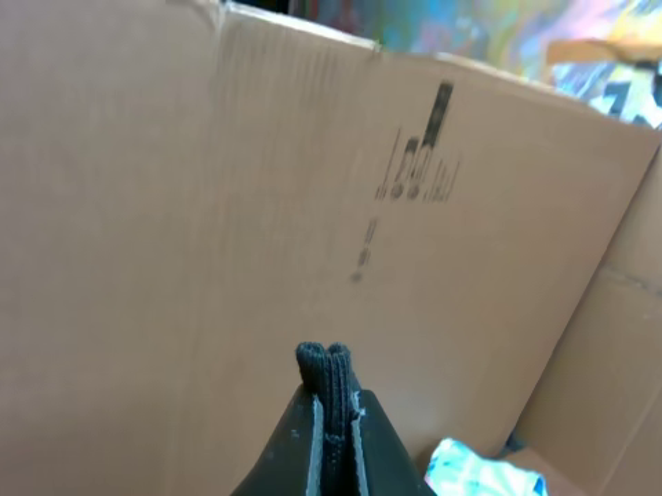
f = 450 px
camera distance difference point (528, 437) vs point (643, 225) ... 22 centimetres.
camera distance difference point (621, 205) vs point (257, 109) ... 47 centimetres.
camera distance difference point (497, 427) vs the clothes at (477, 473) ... 27 centimetres.
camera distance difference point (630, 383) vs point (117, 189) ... 52 centimetres.
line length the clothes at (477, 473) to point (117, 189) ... 68 centimetres.
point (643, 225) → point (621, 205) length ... 6 centimetres.
